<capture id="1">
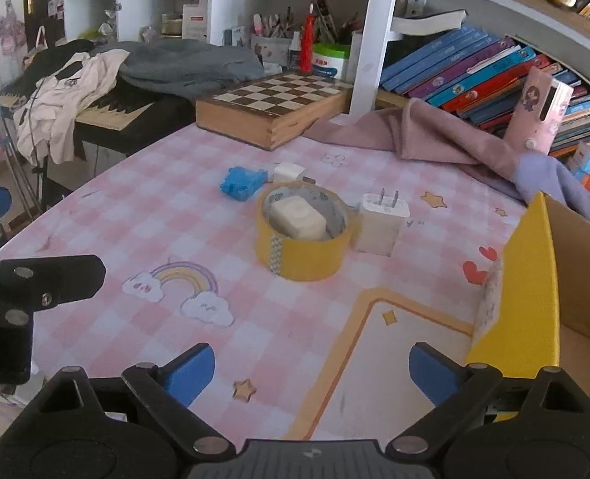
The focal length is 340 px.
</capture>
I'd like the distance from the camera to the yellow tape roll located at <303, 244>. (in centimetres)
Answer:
26.8
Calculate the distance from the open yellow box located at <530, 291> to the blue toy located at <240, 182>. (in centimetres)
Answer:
29.7
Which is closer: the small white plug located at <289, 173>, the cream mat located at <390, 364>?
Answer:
cream mat
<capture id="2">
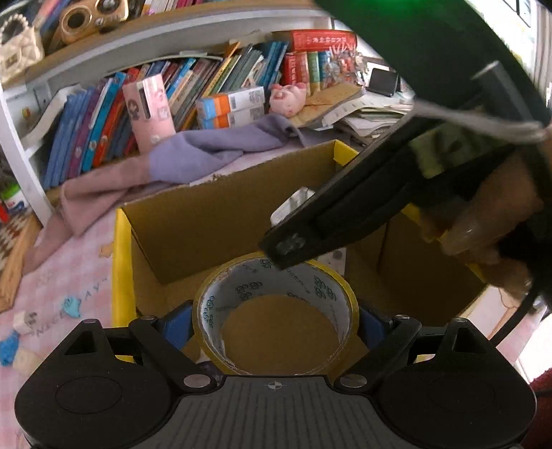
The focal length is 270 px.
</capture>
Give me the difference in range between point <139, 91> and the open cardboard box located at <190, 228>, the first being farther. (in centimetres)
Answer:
13.6
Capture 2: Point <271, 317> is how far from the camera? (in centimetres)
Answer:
25.9
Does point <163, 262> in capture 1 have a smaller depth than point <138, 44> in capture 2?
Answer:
Yes
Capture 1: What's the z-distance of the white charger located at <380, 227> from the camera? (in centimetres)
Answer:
30.5
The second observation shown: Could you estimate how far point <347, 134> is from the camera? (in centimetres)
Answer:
57.6
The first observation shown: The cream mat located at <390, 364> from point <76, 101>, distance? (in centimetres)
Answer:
67.6
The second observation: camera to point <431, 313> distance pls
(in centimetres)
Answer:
20.7
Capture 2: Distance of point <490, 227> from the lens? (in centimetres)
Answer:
7.3
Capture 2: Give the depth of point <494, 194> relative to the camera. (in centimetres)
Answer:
6.8
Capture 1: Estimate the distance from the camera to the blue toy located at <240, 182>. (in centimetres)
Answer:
36.5
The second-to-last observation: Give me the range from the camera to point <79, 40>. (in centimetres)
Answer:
65.2
